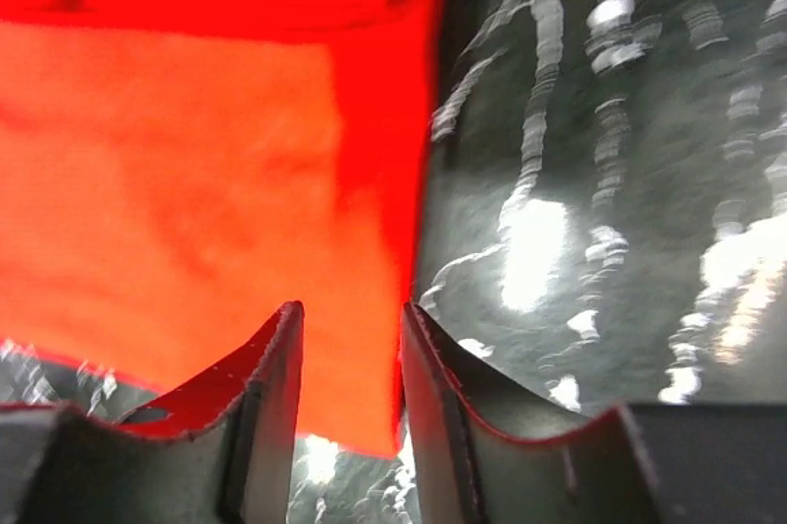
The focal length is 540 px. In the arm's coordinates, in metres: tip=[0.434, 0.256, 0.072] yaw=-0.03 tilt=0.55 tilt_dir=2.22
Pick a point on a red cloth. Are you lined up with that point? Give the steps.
Red cloth: pixel (174, 108)
Where the gripper would land: (396, 247)
Offset right in the picture: about -0.083 m
Offset up in the picture: about 0.044 m
Picture right, in the arm's axes = (cos(yaw), sin(yaw)) = (cos(-0.03), sin(-0.03)) = (1.000, -0.030)
Picture up, in the arm's axes = (-sin(yaw), cos(yaw)) = (0.030, 1.000)
Move = offset right * picture right + offset up * picture up = -0.083 * (1.000, -0.030) + 0.044 * (0.030, 1.000) = (-0.082, 0.046) m
New position = tip + move = (0.434, 0.256) + (-0.082, 0.046) = (0.352, 0.302) m
Distance to move = sqrt((-0.082)^2 + 0.046^2) = 0.094 m
Lined up (within 0.02 m)? 0.094 >= 0.02, so no
